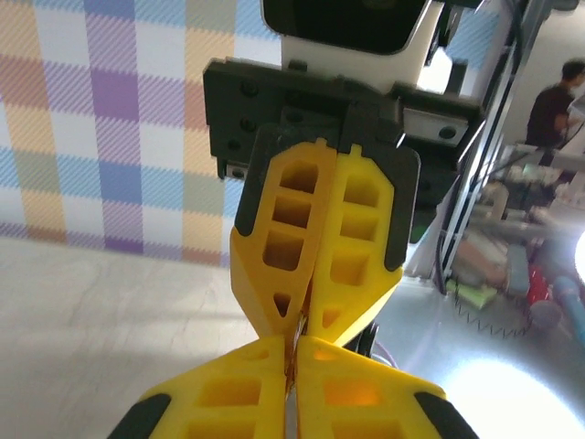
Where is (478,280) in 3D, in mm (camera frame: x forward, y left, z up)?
(746, -400, -125)

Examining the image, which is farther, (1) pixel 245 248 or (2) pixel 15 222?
(2) pixel 15 222

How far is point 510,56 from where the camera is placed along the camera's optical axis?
1.919 feet

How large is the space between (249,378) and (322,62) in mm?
112

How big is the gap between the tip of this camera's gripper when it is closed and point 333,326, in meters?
0.014

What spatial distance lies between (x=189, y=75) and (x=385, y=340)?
582mm

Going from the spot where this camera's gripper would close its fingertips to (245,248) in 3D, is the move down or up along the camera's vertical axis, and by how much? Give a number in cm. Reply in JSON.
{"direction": "up", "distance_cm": 2.7}

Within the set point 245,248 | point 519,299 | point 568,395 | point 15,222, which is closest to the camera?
point 245,248

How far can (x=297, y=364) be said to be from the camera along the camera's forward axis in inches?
2.94

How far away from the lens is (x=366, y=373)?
0.234 ft

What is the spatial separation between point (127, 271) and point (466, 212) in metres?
0.666

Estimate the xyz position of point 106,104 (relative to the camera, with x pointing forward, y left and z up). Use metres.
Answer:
(0.686, 0.348, 0.224)

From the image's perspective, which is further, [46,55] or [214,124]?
[46,55]

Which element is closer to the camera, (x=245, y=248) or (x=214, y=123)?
(x=245, y=248)

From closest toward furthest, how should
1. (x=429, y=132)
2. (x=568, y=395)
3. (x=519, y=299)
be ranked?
(x=429, y=132), (x=568, y=395), (x=519, y=299)

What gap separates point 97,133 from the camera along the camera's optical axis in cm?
71.0

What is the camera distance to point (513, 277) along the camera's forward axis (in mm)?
767

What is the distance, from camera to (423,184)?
0.149 metres

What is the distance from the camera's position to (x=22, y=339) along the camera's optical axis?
497 millimetres

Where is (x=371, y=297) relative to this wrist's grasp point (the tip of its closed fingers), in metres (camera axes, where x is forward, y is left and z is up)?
(0.007, -0.023, 0.014)

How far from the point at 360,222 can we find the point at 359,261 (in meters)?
0.011

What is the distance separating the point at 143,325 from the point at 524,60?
2.445ft

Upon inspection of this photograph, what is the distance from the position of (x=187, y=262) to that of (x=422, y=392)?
0.707m

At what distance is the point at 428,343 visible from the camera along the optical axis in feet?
1.976

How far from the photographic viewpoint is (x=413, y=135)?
14.0cm

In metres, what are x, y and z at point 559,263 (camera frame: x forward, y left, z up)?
(0.879, -0.675, -0.107)

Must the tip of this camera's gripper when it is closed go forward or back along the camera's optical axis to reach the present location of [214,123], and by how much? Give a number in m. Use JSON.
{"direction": "forward", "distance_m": 0.048}
